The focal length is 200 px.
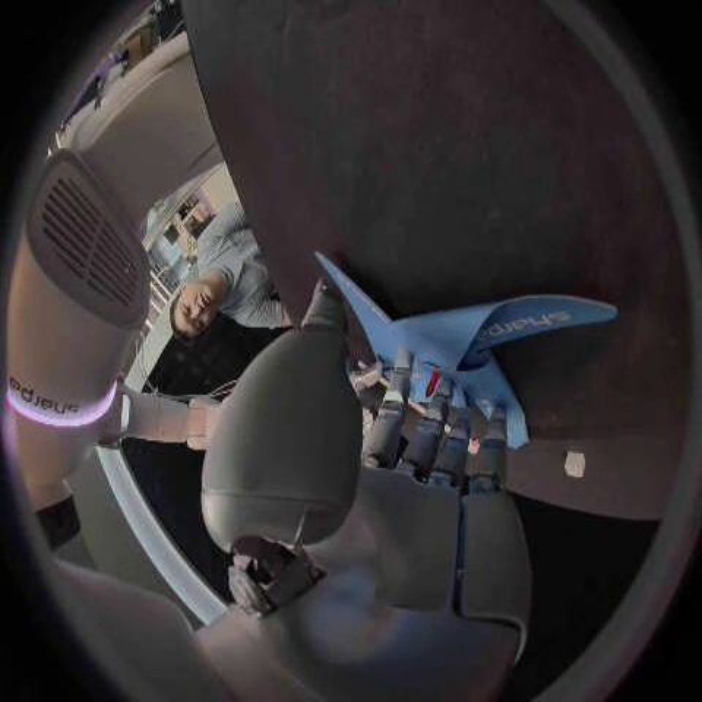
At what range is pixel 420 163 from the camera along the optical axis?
76mm

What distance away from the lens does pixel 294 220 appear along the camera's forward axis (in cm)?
18.2

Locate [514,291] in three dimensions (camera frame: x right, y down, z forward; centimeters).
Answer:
(8.4, -2.6, 8.4)

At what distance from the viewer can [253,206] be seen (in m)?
0.22

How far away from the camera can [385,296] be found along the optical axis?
0.17 m

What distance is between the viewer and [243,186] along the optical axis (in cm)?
19.8

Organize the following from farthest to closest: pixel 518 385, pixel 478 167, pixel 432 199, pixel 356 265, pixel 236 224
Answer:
1. pixel 236 224
2. pixel 356 265
3. pixel 518 385
4. pixel 432 199
5. pixel 478 167

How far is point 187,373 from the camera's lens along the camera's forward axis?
1.08m

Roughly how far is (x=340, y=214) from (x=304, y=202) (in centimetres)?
4.2

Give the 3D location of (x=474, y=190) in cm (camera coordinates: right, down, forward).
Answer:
(5.4, -5.8, 6.8)

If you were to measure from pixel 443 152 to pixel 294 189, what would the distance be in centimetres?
13.1

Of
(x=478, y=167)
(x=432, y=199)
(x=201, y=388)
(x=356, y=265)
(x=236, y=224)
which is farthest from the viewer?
(x=201, y=388)

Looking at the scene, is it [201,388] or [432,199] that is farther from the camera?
[201,388]

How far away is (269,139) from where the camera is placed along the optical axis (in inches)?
4.73

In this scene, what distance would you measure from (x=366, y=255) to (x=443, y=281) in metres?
0.06

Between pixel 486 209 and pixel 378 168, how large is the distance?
2.35 inches

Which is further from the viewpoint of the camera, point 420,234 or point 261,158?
point 261,158

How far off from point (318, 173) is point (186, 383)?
4.931 feet

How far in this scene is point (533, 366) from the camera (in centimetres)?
10.1

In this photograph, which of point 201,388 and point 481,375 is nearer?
point 481,375

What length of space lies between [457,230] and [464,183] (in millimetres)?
21

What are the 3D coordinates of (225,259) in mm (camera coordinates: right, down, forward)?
(-542, -315, 706)

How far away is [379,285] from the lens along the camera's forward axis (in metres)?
0.17
